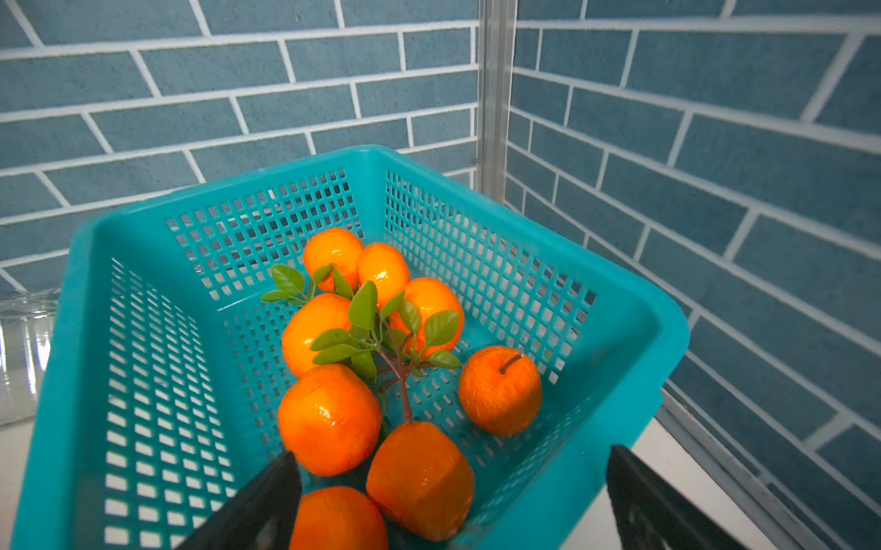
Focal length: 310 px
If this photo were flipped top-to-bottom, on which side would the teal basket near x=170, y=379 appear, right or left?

left

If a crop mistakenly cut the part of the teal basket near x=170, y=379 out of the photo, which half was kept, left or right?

right

